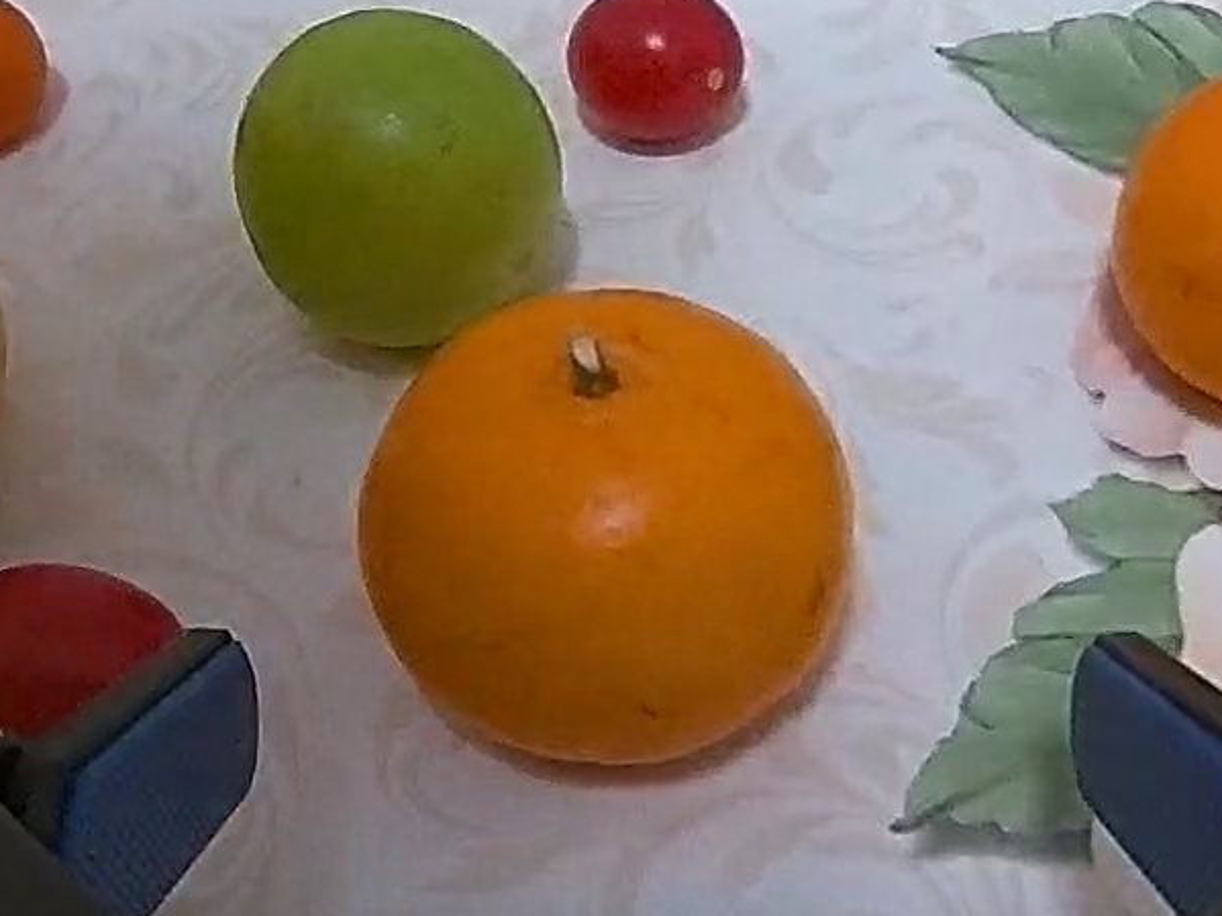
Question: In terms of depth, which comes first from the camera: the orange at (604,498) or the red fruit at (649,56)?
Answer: the orange

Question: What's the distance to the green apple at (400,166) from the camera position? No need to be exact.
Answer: 22 cm

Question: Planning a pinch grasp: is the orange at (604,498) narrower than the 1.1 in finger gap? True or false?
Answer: false

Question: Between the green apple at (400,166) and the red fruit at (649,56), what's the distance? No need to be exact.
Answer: 7 cm

